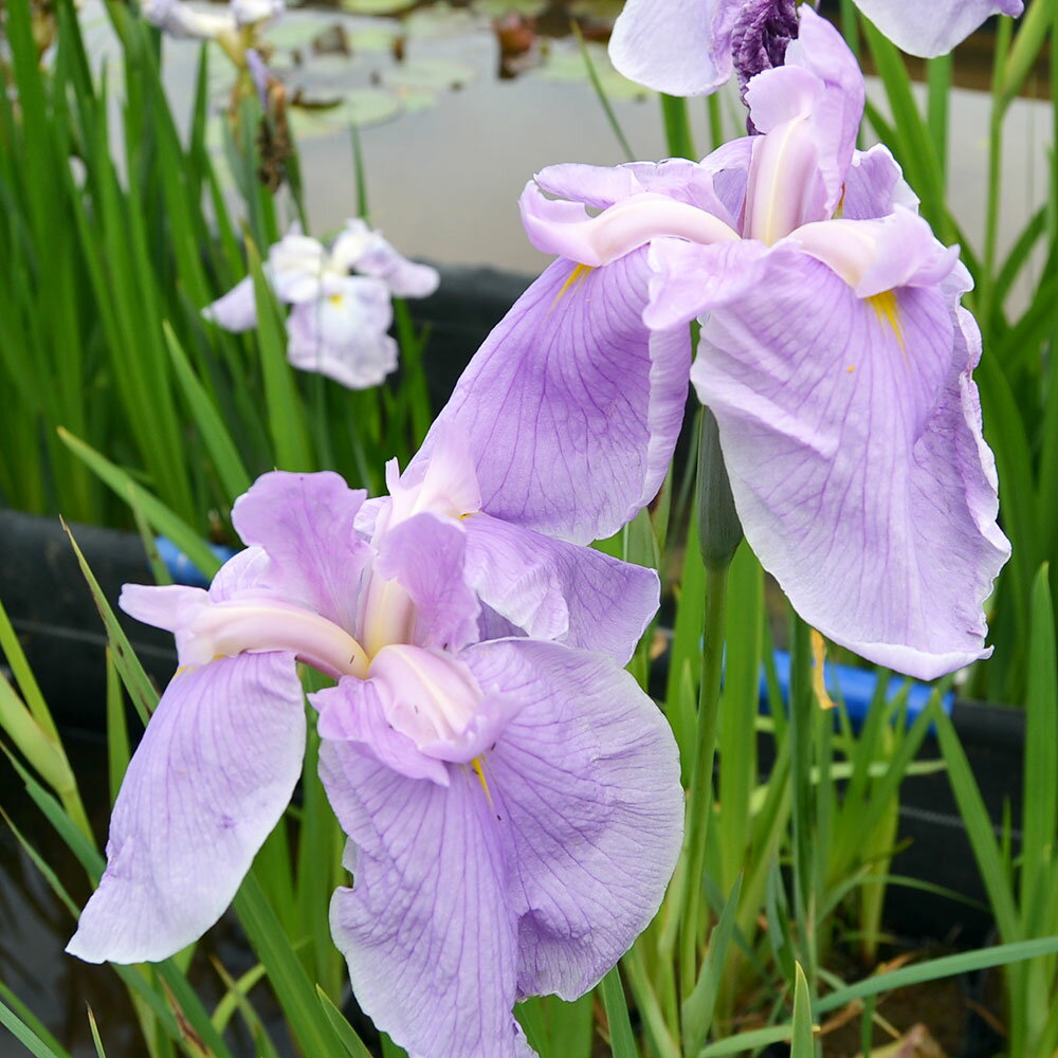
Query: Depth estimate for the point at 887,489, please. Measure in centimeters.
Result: 43.0
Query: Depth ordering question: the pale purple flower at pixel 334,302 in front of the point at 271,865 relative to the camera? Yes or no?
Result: No.
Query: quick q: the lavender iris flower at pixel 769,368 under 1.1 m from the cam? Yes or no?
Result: Yes.
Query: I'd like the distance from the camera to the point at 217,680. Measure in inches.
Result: 17.6
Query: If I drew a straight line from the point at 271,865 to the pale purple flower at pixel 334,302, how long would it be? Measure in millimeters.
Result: 386
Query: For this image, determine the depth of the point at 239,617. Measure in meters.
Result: 0.451
